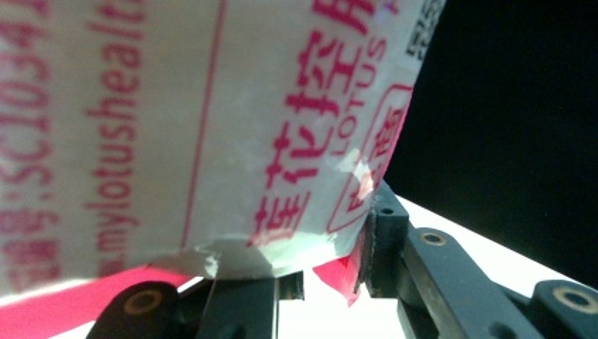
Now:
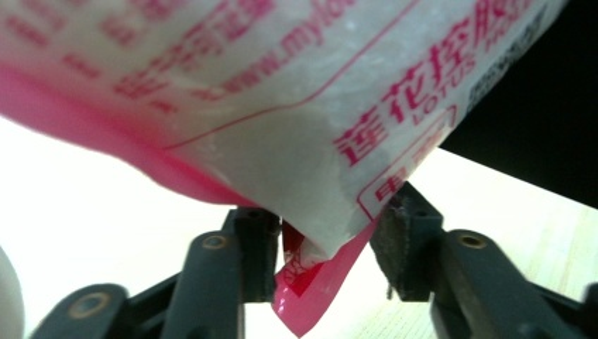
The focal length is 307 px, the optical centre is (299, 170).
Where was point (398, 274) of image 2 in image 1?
on the gripper
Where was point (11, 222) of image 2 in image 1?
out of view
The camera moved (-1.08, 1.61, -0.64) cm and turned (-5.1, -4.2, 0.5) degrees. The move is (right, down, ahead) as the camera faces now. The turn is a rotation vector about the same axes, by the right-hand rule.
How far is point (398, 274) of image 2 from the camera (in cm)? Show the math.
Same point in image 1: it moves with the camera, so can't triangulate
Estimated depth ~ 7.9 cm
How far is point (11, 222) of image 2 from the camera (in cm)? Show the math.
Same point in image 1: out of view, so can't triangulate
Estimated depth ~ 17.8 cm
